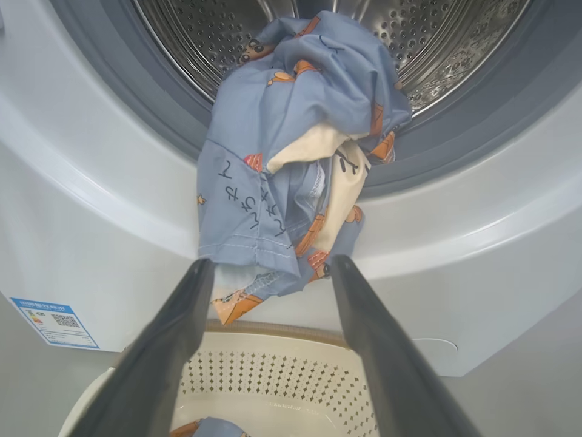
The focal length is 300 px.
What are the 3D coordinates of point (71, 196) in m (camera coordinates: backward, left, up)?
(-0.208, 0.158, 0.016)

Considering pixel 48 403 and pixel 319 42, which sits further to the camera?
pixel 48 403

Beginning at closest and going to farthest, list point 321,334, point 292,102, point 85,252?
1. point 292,102
2. point 85,252
3. point 321,334

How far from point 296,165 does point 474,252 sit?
0.167 m

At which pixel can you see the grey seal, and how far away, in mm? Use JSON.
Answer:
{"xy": [148, 91], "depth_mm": 182}

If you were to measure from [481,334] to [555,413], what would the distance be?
22.8cm

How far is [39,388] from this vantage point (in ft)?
1.144

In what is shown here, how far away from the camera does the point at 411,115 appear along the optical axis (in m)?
0.218

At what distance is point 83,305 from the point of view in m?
0.304

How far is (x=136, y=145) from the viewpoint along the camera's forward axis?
0.641 ft

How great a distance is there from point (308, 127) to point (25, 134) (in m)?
0.183

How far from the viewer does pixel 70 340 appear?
362 millimetres

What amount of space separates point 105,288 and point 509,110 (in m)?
0.352

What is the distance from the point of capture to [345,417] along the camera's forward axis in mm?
332

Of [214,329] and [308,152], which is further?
[214,329]

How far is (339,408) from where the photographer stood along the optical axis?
0.340 meters

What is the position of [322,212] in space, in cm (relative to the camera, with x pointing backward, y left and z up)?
(-19.4, -2.0, 0.4)

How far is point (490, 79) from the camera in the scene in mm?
190
